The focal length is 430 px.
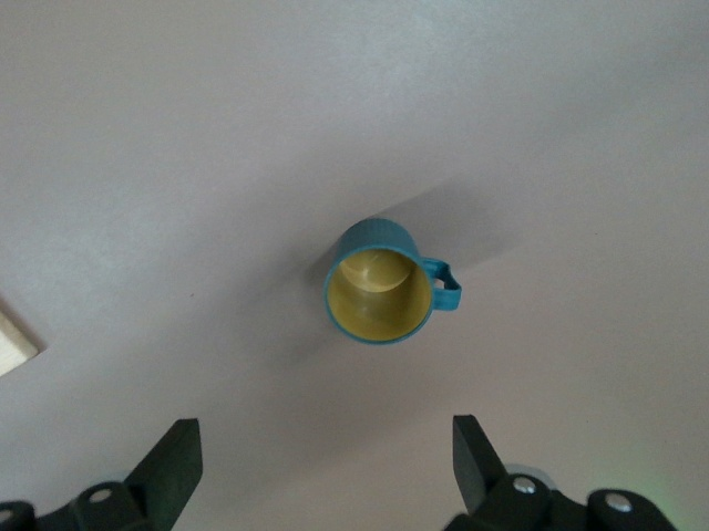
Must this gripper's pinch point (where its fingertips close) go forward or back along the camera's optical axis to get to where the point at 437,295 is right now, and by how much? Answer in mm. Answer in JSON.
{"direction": "forward", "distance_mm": 172}

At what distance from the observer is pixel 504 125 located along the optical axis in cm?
37.1

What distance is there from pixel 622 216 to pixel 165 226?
42.9cm

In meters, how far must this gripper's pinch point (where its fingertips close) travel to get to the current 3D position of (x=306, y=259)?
0.264

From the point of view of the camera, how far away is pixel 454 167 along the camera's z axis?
0.384 m

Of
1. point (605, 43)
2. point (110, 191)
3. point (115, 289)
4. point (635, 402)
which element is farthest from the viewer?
point (635, 402)

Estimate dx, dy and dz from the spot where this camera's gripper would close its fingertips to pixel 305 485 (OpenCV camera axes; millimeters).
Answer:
(-52, 204, 351)

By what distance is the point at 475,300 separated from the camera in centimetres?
42.8

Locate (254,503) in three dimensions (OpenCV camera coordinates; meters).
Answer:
(-0.127, 0.294, 0.527)

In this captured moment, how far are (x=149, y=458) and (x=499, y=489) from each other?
0.317 ft

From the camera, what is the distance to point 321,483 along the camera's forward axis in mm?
514

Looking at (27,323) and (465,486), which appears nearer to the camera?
(465,486)

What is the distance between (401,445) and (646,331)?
28.8cm

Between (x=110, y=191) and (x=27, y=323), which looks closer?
(x=110, y=191)

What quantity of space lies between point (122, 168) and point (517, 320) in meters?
0.407

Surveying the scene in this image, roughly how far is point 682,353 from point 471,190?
11.44 inches

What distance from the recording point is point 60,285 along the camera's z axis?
16.95 inches

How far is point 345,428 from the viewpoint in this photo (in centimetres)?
48.5

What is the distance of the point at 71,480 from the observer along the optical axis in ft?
1.703

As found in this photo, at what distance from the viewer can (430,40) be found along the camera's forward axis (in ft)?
1.146

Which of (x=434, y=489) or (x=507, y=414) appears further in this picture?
(x=434, y=489)

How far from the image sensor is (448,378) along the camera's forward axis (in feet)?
1.509

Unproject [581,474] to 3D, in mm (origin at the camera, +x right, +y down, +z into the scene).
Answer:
(265, 245, 502)

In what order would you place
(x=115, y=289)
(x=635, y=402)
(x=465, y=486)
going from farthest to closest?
(x=635, y=402)
(x=115, y=289)
(x=465, y=486)

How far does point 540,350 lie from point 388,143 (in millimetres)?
264

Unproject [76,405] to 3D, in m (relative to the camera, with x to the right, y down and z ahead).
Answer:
(-0.317, 0.157, 0.481)

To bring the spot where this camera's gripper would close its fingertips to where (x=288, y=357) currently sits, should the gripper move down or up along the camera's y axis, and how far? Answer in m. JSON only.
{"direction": "down", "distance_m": 0.036}
